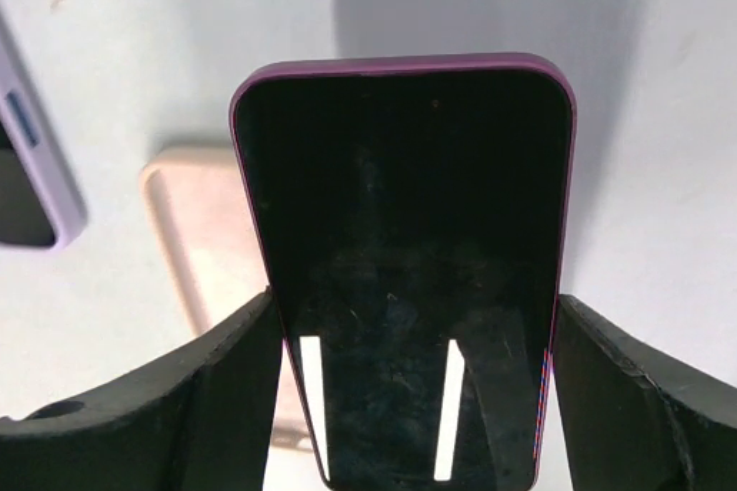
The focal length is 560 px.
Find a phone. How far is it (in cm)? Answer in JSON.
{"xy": [407, 179], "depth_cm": 11.9}
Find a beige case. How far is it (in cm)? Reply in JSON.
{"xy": [194, 194], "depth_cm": 19.5}
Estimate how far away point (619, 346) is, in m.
0.104
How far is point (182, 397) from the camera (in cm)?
8.4
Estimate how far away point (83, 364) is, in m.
0.271
